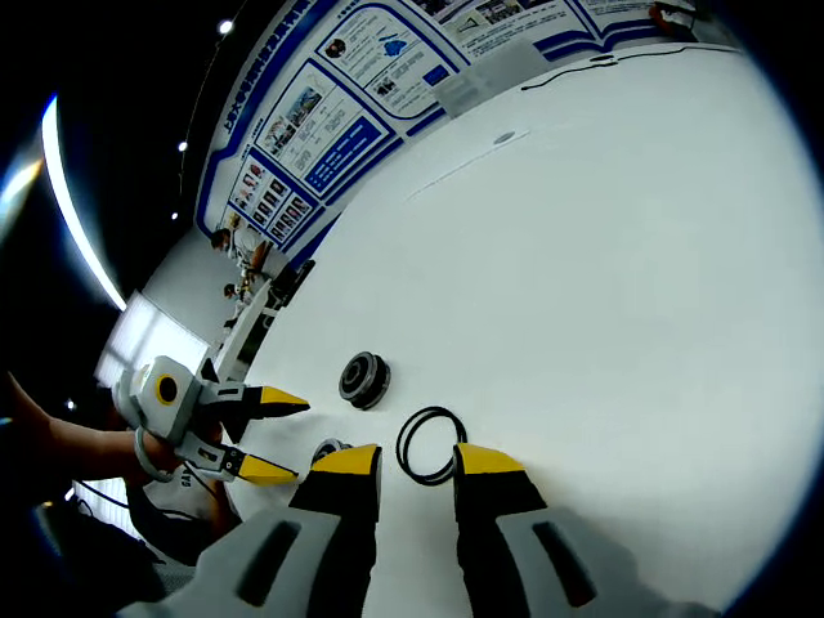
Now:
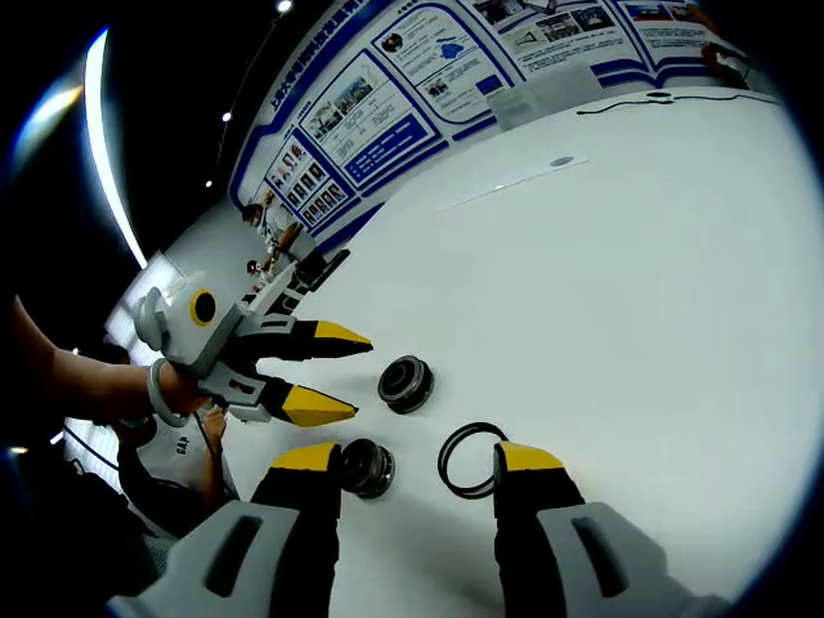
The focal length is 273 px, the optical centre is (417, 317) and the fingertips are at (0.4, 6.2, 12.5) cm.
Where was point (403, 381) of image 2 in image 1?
[358, 377]
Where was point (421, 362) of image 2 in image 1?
[375, 356]
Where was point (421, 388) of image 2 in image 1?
[376, 381]
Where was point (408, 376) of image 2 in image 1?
[363, 371]
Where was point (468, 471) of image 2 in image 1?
[427, 458]
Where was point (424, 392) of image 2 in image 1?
[381, 385]
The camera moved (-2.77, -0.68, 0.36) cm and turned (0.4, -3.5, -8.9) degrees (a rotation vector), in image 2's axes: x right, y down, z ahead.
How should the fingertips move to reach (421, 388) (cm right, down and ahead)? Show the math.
Match in image 1: (376, 381)
Lens distortion: small
With the camera's turn undone = (376, 381) rotated by (-0.4, 3.5, 8.9) degrees = (383, 377)
Shift in x = 383 - 421 = -38 px
Pixels from centre = 383 - 417 = -34 px
Depth = (focal length * move right - pixels from centre * move ahead) / shift = (273 * (-2.77) - (-34) * 0.36) / (-38) = (-756.21 - (-12.24)) / (-38) = -743.97 / (-38) = 19.6 cm
Right of the camera = (x - centre x) * depth / focal length = (421 - 417) * 19.6 / 273 = 0.3 cm
Down from the camera = (y - centre y) * depth / focal length = (388 - 317) * 19.6 / 273 = 5.1 cm
Offset = (right, down, depth) - fingertips = (0.3, 5.1, 19.6) - (0.4, 6.2, 12.5) = (-0.1, -1.1, 7.1) cm
Between the fingers? no
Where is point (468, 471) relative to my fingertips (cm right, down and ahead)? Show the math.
Match in image 1: (427, 458)
Lens distortion: too large to triangulate
Depth: about 13.3 cm
Right of the camera: about 2.8 cm
Down from the camera: about 8.6 cm
Offset = (right, down, depth) - fingertips = (2.8, 8.6, 13.3) - (0.4, 6.2, 12.5) = (2.4, 2.4, 0.8) cm
Between the fingers? no
